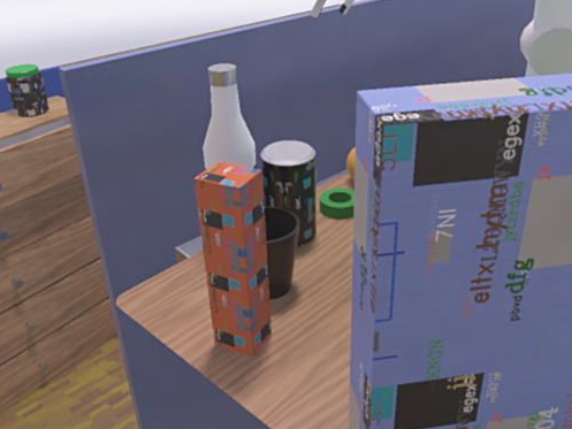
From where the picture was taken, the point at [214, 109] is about 64 cm away.
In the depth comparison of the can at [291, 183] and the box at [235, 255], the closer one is the box.
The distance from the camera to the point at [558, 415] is 44 cm.
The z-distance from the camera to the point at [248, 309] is 54 cm.
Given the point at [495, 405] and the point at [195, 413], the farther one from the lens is the point at [195, 413].
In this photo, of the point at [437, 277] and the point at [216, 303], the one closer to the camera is the point at [437, 277].
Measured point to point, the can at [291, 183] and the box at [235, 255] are 19 cm apart.
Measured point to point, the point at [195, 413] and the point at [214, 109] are 82 cm apart.
